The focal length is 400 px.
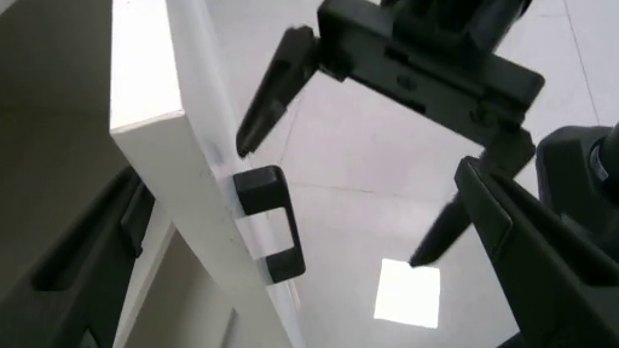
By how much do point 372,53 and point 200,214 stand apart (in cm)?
13.9

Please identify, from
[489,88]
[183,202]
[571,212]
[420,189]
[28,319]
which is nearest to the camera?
[28,319]

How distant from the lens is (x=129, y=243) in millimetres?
105

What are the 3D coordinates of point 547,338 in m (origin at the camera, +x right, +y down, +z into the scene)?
(0.054, 0.037, 0.091)

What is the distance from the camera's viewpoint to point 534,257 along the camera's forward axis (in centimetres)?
9.5

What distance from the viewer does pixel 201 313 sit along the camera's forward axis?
0.585 metres

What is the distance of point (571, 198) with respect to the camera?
1.088 feet

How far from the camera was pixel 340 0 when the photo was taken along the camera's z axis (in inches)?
8.52

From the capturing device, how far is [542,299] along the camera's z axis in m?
0.092

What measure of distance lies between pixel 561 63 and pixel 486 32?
92.5cm

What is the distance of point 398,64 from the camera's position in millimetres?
214

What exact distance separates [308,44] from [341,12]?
2.3 cm

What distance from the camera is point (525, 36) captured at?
39.14 inches

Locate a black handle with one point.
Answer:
[268, 220]

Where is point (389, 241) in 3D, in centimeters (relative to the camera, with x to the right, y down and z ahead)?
(15.7, 13.4, 78.9)

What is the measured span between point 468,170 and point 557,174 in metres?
0.263

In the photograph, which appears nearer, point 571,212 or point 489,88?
point 489,88

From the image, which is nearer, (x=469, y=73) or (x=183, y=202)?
(x=183, y=202)
